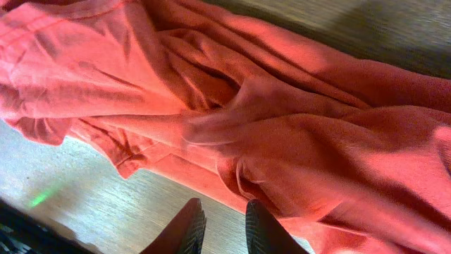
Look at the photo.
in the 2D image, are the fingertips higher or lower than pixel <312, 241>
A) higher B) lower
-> A)
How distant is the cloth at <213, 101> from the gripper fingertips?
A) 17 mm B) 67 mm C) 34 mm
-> B)
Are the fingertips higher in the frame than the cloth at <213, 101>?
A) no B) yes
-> A)
